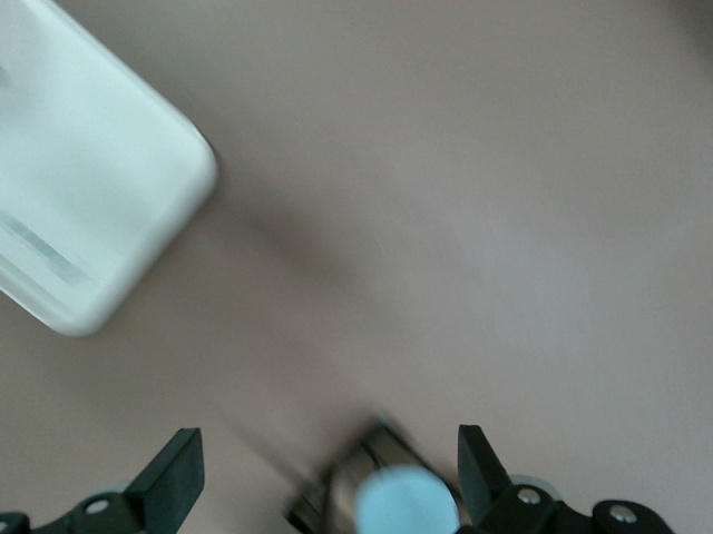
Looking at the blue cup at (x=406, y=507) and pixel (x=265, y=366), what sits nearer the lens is the blue cup at (x=406, y=507).
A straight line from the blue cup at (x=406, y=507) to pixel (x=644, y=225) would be 0.305 metres long.
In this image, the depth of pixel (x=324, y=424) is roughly 0.402 metres.
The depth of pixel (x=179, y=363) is 0.396 metres.
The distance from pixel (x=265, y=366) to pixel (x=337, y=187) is 0.174 metres.
